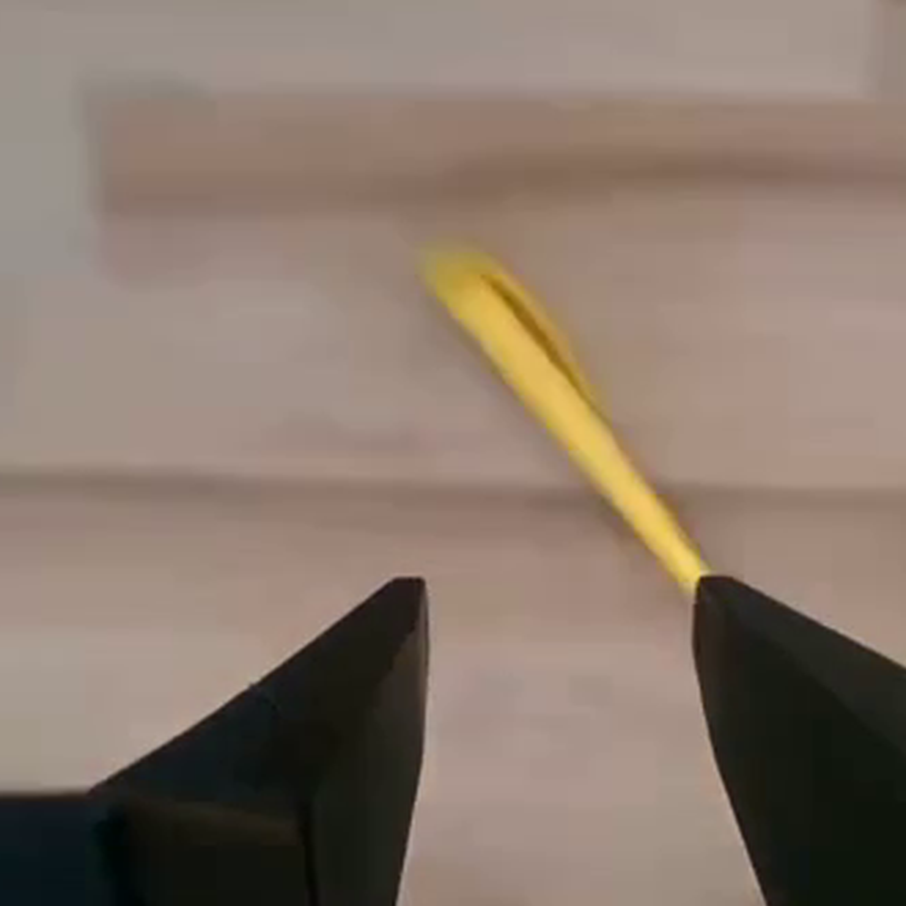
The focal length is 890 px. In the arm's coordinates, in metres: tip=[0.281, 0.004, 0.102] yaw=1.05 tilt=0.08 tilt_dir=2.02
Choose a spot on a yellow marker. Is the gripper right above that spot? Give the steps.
Yellow marker: at (490, 300)
Going straight down, the gripper lands at: (509, 415)
Error right in the image ≈ -0.005 m
Error up in the image ≈ 0.029 m
Image right, in the arm's axes = (cos(yaw), sin(yaw)) = (cos(1.05), sin(1.05)) = (0.498, 0.867)
Image up, in the arm's axes = (-sin(yaw), cos(yaw)) = (-0.867, 0.498)
Move = error right × image right + error up × image up = -0.005 × (0.498, 0.867) + 0.029 × (-0.867, 0.498) = (-0.028, 0.010) m
New position = tip + move = (0.281, 0.004) + (-0.028, 0.010) = (0.253, 0.014) m
Length of the move = √((-0.028)² + 0.010²) = 0.030 m
Lined up (within 0.02 m)? 0.030 ≥ 0.02, so no
